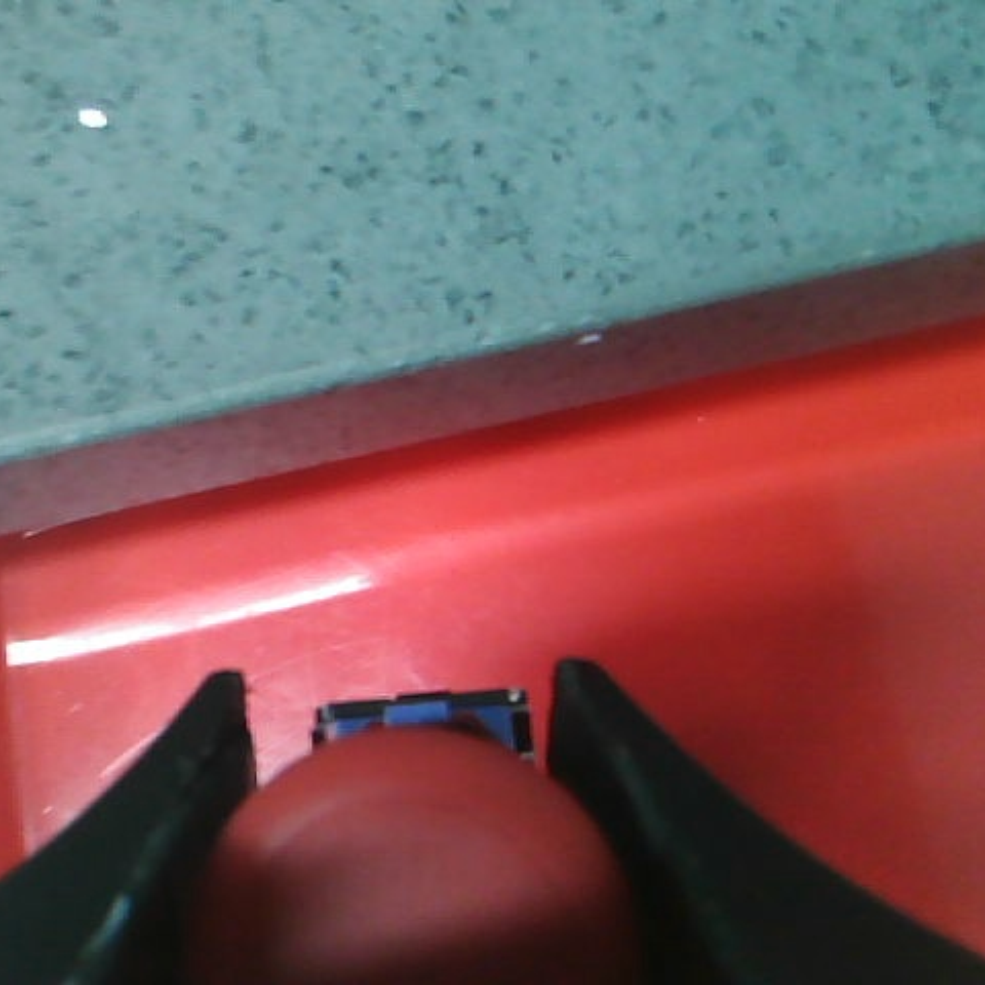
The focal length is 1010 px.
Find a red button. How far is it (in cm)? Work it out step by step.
Position in the image: (415, 852)
Opposite edges: (216, 856), (610, 856)
Size in pixels = 610 − 216 = 394 px
Physical size ≈ 3.3 cm
Distance from the camera = focal length × physical size ÷ size in pixels = 1010 × 3.3 ÷ 394 = 8.5 cm
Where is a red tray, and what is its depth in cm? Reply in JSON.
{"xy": [811, 534], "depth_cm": 22.3}
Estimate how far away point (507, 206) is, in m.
0.151
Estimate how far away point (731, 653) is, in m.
0.219
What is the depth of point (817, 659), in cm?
21.7
